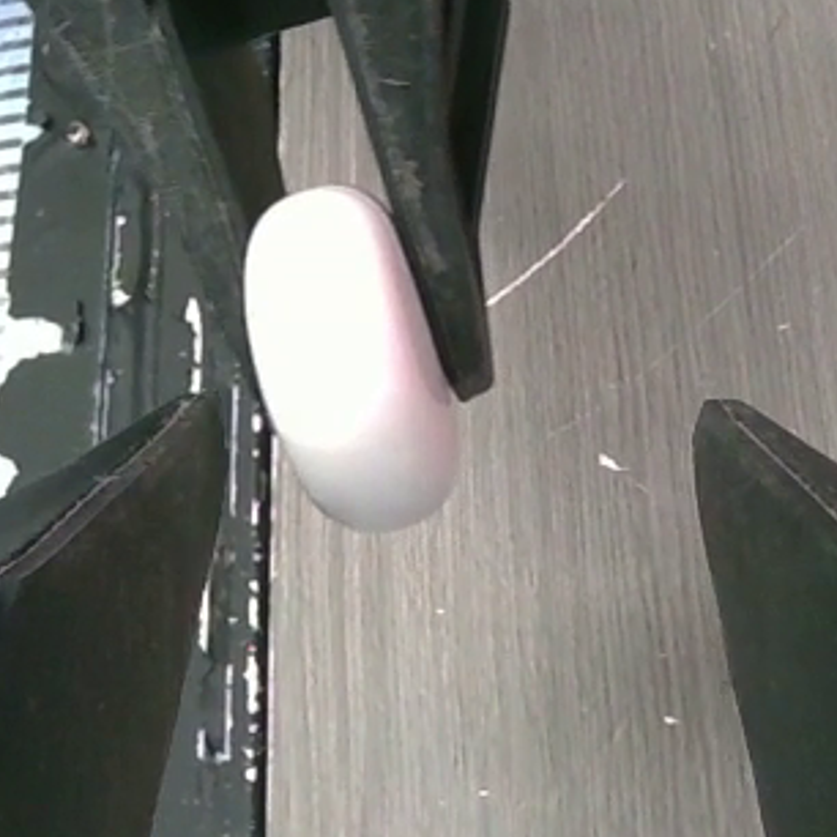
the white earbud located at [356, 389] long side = 5 centimeters
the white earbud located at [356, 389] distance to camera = 13 centimeters
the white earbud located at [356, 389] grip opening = 2 centimeters
